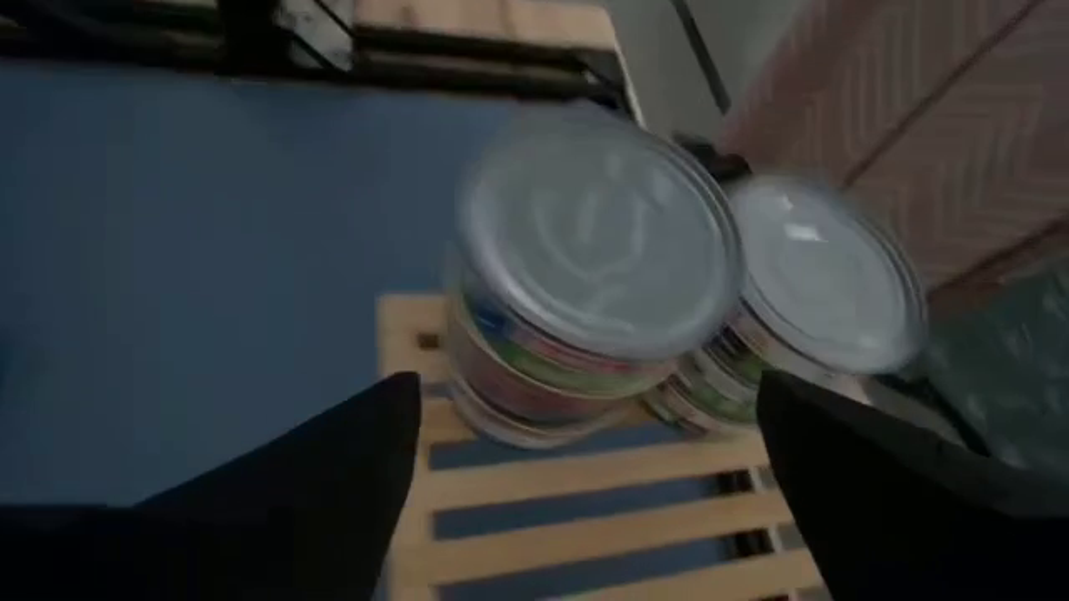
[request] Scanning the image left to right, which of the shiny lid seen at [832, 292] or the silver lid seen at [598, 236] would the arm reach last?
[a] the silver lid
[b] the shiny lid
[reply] b
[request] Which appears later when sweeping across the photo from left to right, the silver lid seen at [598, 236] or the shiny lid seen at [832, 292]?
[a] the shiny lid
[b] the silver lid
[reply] a
